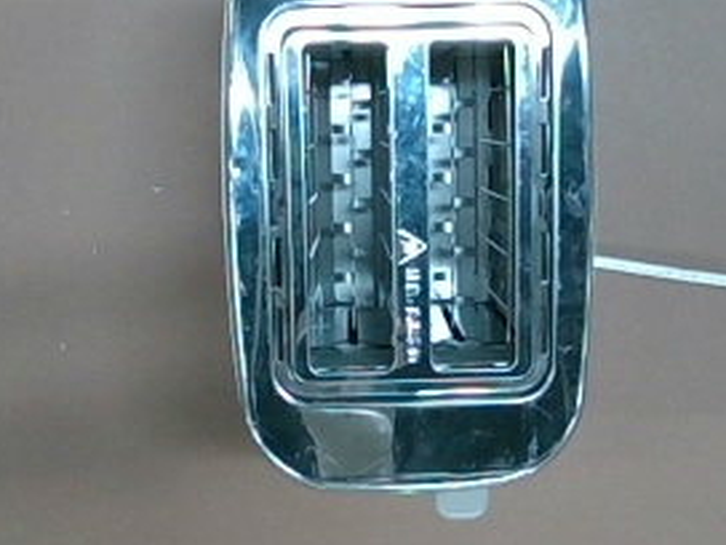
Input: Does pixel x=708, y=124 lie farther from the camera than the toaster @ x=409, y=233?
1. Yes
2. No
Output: 1. Yes
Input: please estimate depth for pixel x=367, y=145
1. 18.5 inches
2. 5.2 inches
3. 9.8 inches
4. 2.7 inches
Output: 1. 18.5 inches
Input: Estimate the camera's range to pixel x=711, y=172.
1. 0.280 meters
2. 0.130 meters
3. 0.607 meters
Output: 3. 0.607 meters
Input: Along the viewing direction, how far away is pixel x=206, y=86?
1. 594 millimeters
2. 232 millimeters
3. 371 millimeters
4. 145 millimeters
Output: 1. 594 millimeters
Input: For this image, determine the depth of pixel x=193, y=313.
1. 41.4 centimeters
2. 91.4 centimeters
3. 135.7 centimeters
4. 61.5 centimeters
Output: 4. 61.5 centimeters
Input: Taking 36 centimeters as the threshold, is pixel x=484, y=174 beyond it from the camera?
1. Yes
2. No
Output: 1. Yes
